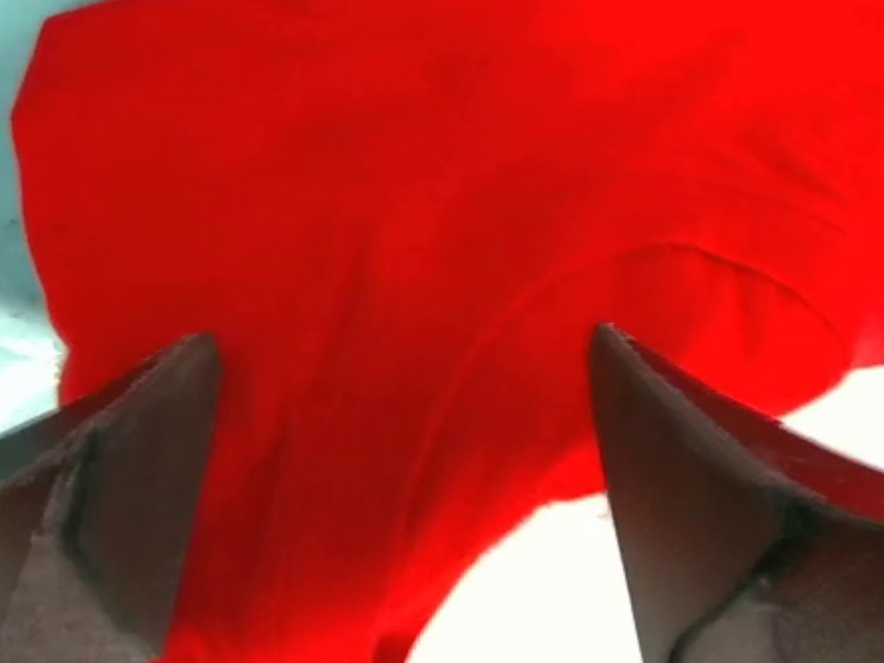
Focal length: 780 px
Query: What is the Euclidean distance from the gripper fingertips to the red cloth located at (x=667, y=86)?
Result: 0.104 m.
